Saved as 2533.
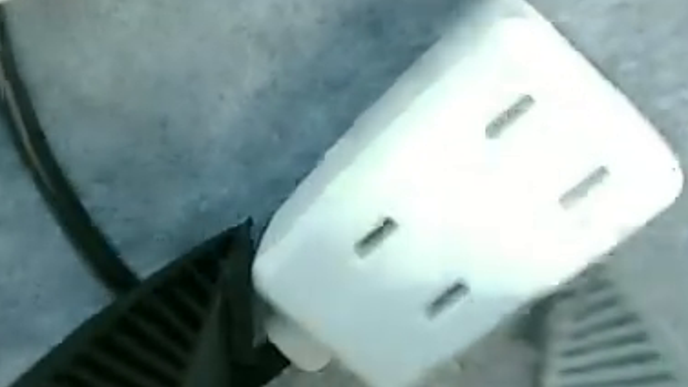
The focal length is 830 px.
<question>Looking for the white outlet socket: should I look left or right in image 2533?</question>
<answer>right</answer>
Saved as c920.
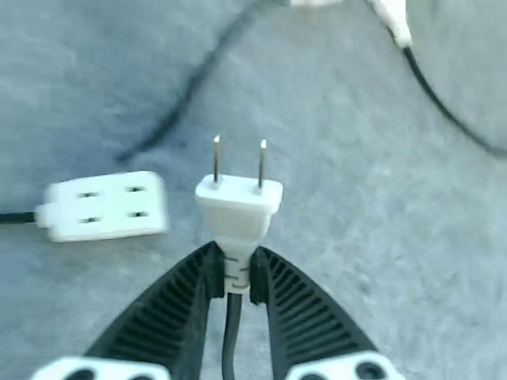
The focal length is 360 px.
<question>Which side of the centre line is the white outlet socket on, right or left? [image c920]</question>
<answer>left</answer>
